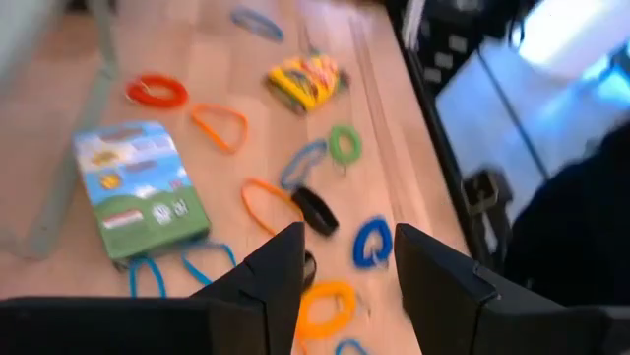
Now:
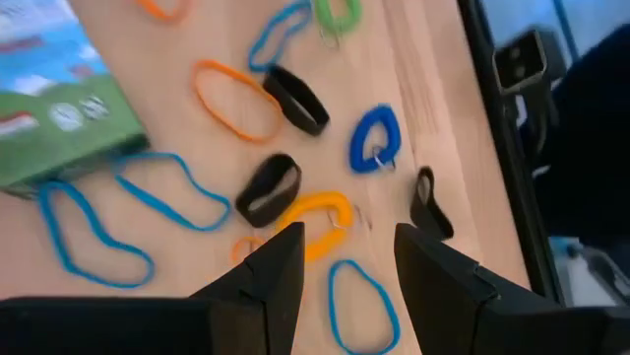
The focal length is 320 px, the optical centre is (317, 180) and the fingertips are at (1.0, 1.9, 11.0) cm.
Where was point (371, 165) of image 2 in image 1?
[370, 262]
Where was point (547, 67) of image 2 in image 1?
[499, 194]
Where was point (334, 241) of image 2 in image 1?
[340, 323]
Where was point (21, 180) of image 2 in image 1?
[125, 256]
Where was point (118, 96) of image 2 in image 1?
[196, 201]
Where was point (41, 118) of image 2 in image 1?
[146, 214]
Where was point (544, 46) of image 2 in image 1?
[497, 182]
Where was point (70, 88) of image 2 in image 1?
[167, 194]
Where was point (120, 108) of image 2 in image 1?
[196, 209]
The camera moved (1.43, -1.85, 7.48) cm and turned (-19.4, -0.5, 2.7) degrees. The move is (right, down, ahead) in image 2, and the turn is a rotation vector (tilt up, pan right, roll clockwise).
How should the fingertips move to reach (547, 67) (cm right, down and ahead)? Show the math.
In image 1: (499, 194)
Lens distortion: small
Corrected for the turn = (499, 194) rotated by (19.4, 0.5, -2.7) degrees = (510, 73)
Shift in x = 510 - 547 = -37 px
Pixels from centre = 510 - 317 = 193 px
Depth = (focal length * move right - pixels from centre * move ahead) / shift = (320 * 1.43 - 193 * 7.48) / (-37) = (457.6 - 1443.64) / (-37) = -986.04 / (-37) = 26.6 cm
Right of the camera: about 19.4 cm
Down from the camera: about -9.5 cm
Offset = (right, down, depth) - fingertips = (19.4, -9.5, 26.6) - (1.0, 1.9, 11.0) = (18.4, -11.4, 15.6) cm
Between the fingers? no
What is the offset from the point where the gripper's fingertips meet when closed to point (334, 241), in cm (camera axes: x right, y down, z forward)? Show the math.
In image 1: (340, 323)
Lens distortion: small
Corrected for the turn = (340, 323) rotated by (19.4, 0.5, -2.7) degrees = (345, 205)
Shift in y = 205 - 241 = -36 px
Pixels from centre = 205 - 180 = 25 px
Depth = (focal length * move down - pixels from centre * move ahead) / shift = (320 * (-1.85) - 25 * 7.48) / (-36) = (-592 - 187) / (-36) = -779 / (-36) = 21.6 cm
Right of the camera = (x - centre x) * depth / focal length = (334 - 317) * 21.6 / 320 = 1.1 cm
Down from the camera = (y - centre y) * depth / focal length = (241 - 180) * 21.6 / 320 = 4.1 cm
Offset = (right, down, depth) - fingertips = (1.1, 4.1, 21.6) - (1.0, 1.9, 11.0) = (0.1, 2.2, 10.6) cm
Between the fingers? no
